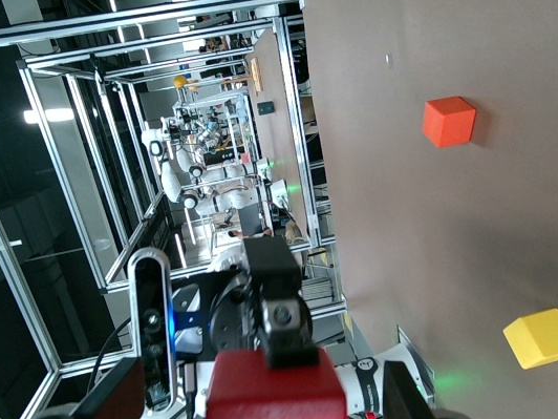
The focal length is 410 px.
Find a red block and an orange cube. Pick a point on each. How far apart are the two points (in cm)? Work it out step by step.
Red block: pixel (275, 413), depth ≈ 15.0 cm
Orange cube: pixel (449, 121), depth ≈ 53.3 cm
Difference in the image plane ≈ 29.3 cm
Depth difference = 53.3 − 15.0 = 38.3 cm
Straight-line distance = √(difference in the image plane² + depth difference²) = √(29.3² + 38.3²) = 48.2 cm
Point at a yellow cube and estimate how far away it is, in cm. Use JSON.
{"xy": [542, 336], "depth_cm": 44.8}
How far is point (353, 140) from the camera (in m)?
1.096
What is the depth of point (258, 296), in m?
0.200
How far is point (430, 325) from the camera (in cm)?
84.3
